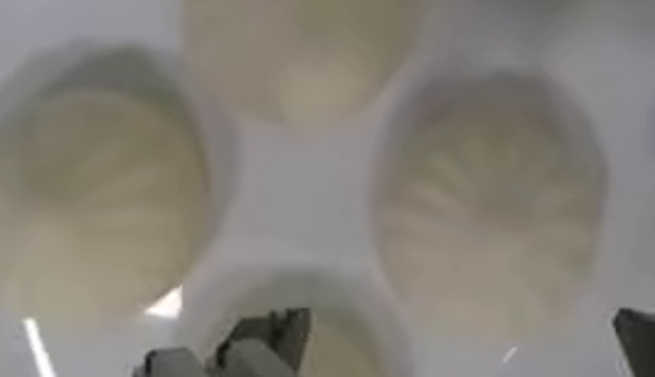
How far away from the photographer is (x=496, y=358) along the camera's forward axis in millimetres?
300

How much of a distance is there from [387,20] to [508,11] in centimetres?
4.4

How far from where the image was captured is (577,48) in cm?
28.7

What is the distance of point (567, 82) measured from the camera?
11.39 inches

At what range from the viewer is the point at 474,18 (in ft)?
0.946

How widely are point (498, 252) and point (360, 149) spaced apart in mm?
63

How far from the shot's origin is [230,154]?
295 mm

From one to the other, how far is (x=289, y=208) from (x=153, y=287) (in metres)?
0.054

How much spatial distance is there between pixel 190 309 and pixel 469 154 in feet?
0.372

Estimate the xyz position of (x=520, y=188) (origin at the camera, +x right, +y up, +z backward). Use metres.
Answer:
(0.071, 0.000, -0.294)

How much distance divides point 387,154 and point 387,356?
0.073 m

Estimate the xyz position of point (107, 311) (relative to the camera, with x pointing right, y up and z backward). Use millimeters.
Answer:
(-75, -42, -297)

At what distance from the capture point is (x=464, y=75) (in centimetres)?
29.1

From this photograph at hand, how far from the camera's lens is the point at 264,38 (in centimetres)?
29.0

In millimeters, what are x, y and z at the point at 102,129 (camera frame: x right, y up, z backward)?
(-76, 21, -291)

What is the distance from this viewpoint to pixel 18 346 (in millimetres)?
296

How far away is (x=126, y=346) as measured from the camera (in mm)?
300

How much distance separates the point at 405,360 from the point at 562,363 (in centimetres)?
5.9
